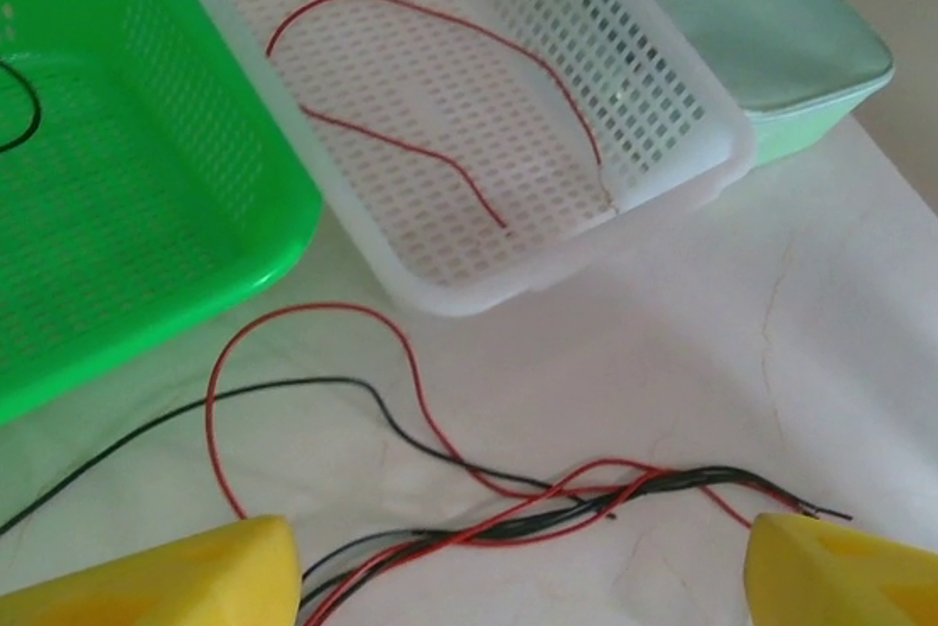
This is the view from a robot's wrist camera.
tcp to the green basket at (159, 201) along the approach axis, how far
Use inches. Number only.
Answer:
11.5
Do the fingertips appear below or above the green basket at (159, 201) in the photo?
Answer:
below
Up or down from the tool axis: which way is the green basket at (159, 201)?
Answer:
down
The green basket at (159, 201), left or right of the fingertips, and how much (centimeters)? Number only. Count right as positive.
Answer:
-20.3
